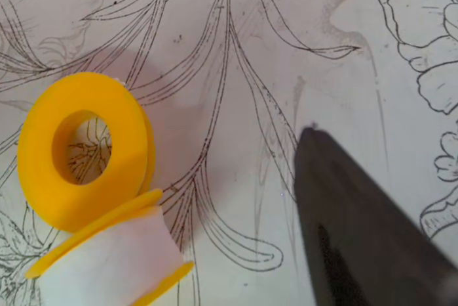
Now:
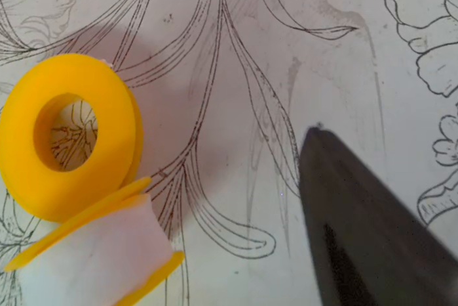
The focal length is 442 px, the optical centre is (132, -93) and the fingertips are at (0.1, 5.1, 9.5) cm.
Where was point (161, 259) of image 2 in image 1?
[173, 265]
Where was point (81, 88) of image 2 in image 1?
[96, 105]
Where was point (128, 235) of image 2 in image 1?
[141, 242]
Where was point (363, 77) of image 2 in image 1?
[366, 95]
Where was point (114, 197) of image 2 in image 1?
[127, 206]
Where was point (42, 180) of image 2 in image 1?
[59, 193]
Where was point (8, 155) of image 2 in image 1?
[27, 169]
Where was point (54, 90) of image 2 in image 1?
[71, 107]
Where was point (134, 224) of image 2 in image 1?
[147, 232]
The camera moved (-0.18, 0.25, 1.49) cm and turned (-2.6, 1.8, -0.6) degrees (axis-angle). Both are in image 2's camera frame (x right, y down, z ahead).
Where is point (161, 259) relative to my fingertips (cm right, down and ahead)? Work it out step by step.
In image 1: (173, 265)
Lens distortion: small
With the camera's turn undone = (173, 265) rotated by (2.6, -1.8, 0.6) degrees = (154, 233)
Disparity in y = 233 - 259 = -26 px
Pixels from centre = 233 - (-93) = 326 px
Depth = (focal length * move down - pixels from centre * move ahead) / disparity = (442 * 0.25 - 326 * 1.49) / (-26) = (110.5 - 485.74) / (-26) = -375.24 / (-26) = 14.4 cm
Right of the camera ≈ 1.0 cm
Down from the camera ≈ 10.7 cm
From the fingertips = (right, down, depth) - fingertips = (1.0, 10.7, 14.4) - (0.1, 5.1, 9.5) = (0.9, 5.6, 4.9) cm
Is that point where the fingertips would close? no
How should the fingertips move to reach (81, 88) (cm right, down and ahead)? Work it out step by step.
In image 1: (96, 105)
Lens distortion: small
With the camera's turn undone = (96, 105) rotated by (2.6, -1.8, 0.6) degrees = (81, 81)
Disparity in y = 81 - 88 = -7 px, too small to triangulate
Depth by eye ≈ 18.8 cm
Right of the camera ≈ -2.2 cm
Down from the camera ≈ 7.2 cm
From the fingertips = (right, down, depth) - fingertips = (-2.2, 7.2, 18.8) - (0.1, 5.1, 9.5) = (-2.3, 2.1, 9.3) cm
Is that point where the fingertips would close? no
